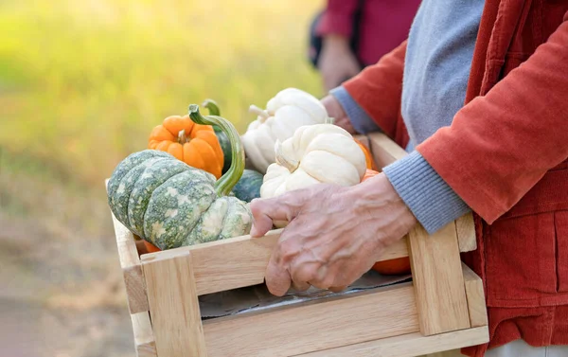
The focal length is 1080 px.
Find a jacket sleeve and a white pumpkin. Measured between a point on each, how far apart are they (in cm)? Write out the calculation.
Jacket sleeve: at (381, 90), depth ≈ 129.8 cm
White pumpkin: at (314, 160), depth ≈ 102.3 cm
Gap in the image plane ≈ 12.5 cm
Depth gap = 129.8 - 102.3 = 27.5 cm
Total distance = √(gap in the image plane² + depth gap²) = √(12.5² + 27.5²) = 30.2 cm
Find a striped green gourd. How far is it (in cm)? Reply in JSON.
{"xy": [180, 195], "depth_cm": 101.3}
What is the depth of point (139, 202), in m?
1.02
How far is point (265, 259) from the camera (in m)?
0.97
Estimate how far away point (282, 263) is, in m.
0.96
